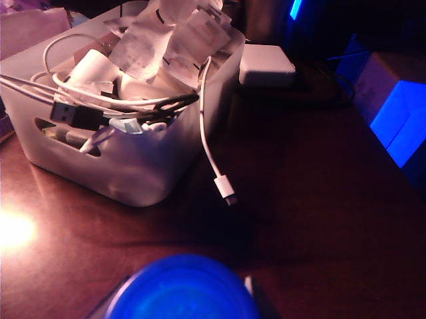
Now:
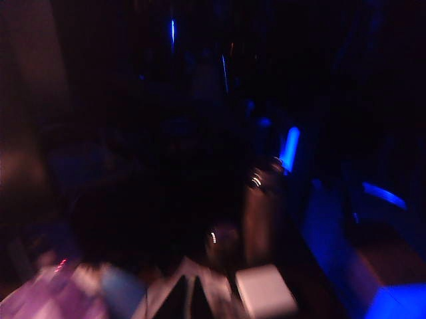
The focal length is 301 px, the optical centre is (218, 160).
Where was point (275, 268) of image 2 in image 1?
[276, 46]
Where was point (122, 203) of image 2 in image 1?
out of view
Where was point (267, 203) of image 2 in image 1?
out of view
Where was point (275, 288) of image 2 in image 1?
[274, 57]
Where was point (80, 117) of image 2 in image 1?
out of view
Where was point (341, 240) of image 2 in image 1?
[352, 47]
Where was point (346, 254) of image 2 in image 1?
[355, 61]
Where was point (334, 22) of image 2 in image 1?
out of view
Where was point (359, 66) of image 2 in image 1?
out of view
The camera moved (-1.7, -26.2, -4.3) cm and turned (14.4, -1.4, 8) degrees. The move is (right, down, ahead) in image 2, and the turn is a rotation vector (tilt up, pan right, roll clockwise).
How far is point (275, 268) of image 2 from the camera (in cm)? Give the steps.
Same point in image 1: (276, 46)
Lens distortion: small
With the camera's turn undone = (276, 46) rotated by (-14.4, 1.4, -8) degrees = (269, 119)
Shift in y = 119 - 268 = -149 px
Pixels from centre = 119 - 160 = -41 px
Depth = (focal length * move down - pixels from centre * move ahead) / shift = (301 * (-26.2) - (-41) * (-4.3)) / (-149) = (-7886.2 - 176.3) / (-149) = -8062.5 / (-149) = 54.1 cm
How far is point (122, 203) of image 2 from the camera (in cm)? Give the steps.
Same point in image 1: out of view, so can't triangulate
Depth by eye: about 71.2 cm
